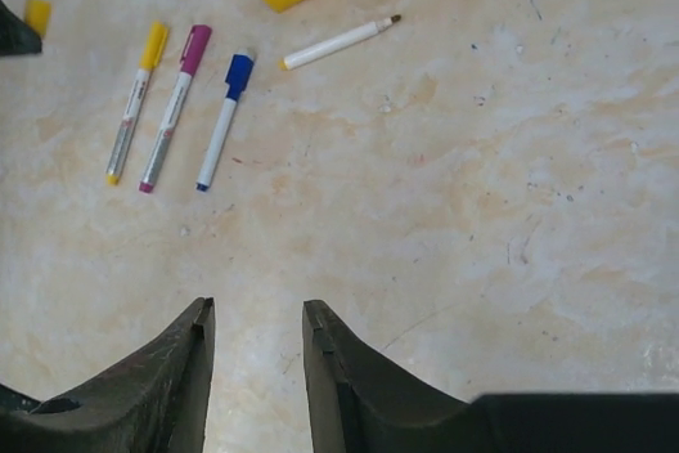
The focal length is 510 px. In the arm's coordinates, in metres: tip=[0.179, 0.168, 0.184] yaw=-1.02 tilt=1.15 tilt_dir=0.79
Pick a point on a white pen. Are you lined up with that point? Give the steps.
White pen: at (356, 35)
Where the gripper would land if lowered vertically: (400, 336)
Offset right in the image: about -0.014 m
Offset up in the image: about 0.197 m
Image right, in the arm's axes = (cos(yaw), sin(yaw)) = (cos(-1.02), sin(-1.02)) = (0.523, -0.852)
Image up, in the arm's axes = (-sin(yaw), cos(yaw)) = (0.852, 0.523)
Move = offset right * image right + offset up * image up = -0.014 * (0.523, -0.852) + 0.197 * (0.852, 0.523) = (0.161, 0.115) m
Target = tip + move = (0.179, 0.168) + (0.161, 0.115) = (0.340, 0.283) m
Length of the move = sqrt(0.161^2 + 0.115^2) = 0.198 m
Lined up (within 0.02 m)? 0.198 >= 0.02, so no
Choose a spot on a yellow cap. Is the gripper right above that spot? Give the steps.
Yellow cap: at (153, 48)
Where the gripper would land if lowered vertically: (400, 336)
Offset right in the image: about -0.185 m
Offset up in the image: about 0.237 m
Image right, in the arm's axes = (cos(yaw), sin(yaw)) = (cos(-1.02), sin(-1.02)) = (0.523, -0.852)
Image up, in the arm's axes = (-sin(yaw), cos(yaw)) = (0.852, 0.523)
Move = offset right * image right + offset up * image up = -0.185 * (0.523, -0.852) + 0.237 * (0.852, 0.523) = (0.105, 0.282) m
Target = tip + move = (0.179, 0.168) + (0.105, 0.282) = (0.284, 0.450) m
Length of the move = sqrt(0.105^2 + 0.282^2) = 0.301 m
Lined up (within 0.02 m)? 0.301 >= 0.02, so no
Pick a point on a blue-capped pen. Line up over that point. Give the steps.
Blue-capped pen: at (242, 63)
Where the gripper would land if lowered vertically: (400, 336)
Offset right in the image: about -0.099 m
Offset up in the image: about 0.197 m
Image right, in the arm's axes = (cos(yaw), sin(yaw)) = (cos(-1.02), sin(-1.02)) = (0.523, -0.852)
Image up, in the arm's axes = (-sin(yaw), cos(yaw)) = (0.852, 0.523)
Move = offset right * image right + offset up * image up = -0.099 * (0.523, -0.852) + 0.197 * (0.852, 0.523) = (0.116, 0.187) m
Target = tip + move = (0.179, 0.168) + (0.116, 0.187) = (0.295, 0.355) m
Length of the move = sqrt(0.116^2 + 0.187^2) = 0.220 m
Lined up to begin with (within 0.02 m)? 0.220 >= 0.02, so no
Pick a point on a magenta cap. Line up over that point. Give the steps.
Magenta cap: at (199, 34)
Where the gripper would land if lowered vertically: (400, 336)
Offset right in the image: about -0.138 m
Offset up in the image: about 0.234 m
Image right, in the arm's axes = (cos(yaw), sin(yaw)) = (cos(-1.02), sin(-1.02)) = (0.523, -0.852)
Image up, in the arm's axes = (-sin(yaw), cos(yaw)) = (0.852, 0.523)
Move = offset right * image right + offset up * image up = -0.138 * (0.523, -0.852) + 0.234 * (0.852, 0.523) = (0.127, 0.240) m
Target = tip + move = (0.179, 0.168) + (0.127, 0.240) = (0.306, 0.408) m
Length of the move = sqrt(0.127^2 + 0.240^2) = 0.272 m
Lined up to begin with (within 0.02 m)? 0.272 >= 0.02, so no
